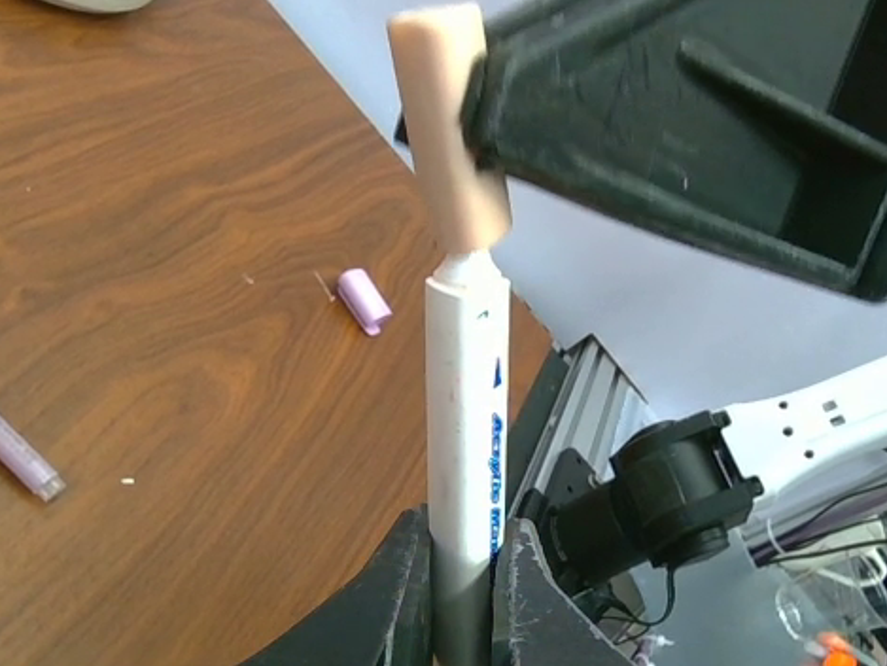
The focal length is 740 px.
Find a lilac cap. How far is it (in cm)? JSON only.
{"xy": [360, 296], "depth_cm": 49.8}
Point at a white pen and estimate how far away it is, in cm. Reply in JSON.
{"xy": [435, 44], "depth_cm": 8.9}
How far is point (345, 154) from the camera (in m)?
0.604
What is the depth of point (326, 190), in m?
0.557
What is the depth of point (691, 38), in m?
0.108
